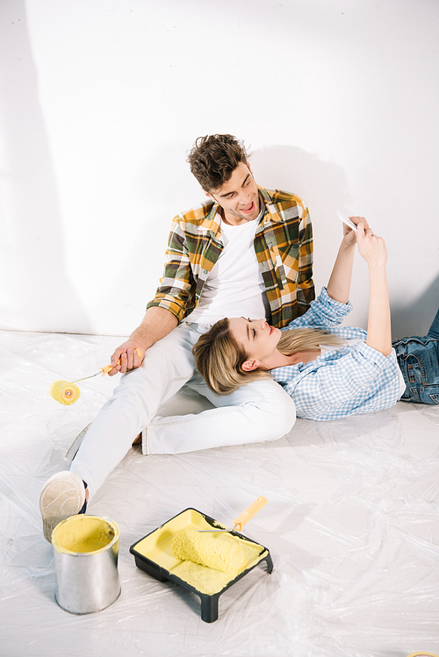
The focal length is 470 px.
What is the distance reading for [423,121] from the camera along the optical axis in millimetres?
1997

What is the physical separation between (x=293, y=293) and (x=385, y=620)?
1291 mm

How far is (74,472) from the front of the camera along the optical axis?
1172 millimetres

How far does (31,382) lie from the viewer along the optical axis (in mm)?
1894

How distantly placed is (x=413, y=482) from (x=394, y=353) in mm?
445

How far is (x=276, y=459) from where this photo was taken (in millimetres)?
1504

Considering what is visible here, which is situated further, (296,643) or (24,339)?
(24,339)

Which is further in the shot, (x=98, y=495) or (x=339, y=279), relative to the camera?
(x=339, y=279)

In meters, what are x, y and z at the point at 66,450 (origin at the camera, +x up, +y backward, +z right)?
(-0.39, -1.50, -0.49)

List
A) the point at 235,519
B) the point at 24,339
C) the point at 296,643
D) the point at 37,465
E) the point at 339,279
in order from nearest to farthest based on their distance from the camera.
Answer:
the point at 296,643
the point at 235,519
the point at 37,465
the point at 339,279
the point at 24,339

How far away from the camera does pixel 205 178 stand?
1.67m

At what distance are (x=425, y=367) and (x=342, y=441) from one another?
17.7 inches

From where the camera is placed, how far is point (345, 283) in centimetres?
188

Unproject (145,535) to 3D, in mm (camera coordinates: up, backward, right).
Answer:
(-521, -1184, -187)

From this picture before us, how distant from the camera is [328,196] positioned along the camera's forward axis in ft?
6.97

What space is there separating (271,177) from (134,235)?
2.26 feet

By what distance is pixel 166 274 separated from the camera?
6.36ft

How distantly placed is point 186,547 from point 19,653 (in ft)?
1.20

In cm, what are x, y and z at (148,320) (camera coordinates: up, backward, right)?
(3, -178, -27)

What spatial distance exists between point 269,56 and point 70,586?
1974mm

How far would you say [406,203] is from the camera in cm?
212

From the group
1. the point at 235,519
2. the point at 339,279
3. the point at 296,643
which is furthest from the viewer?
the point at 339,279
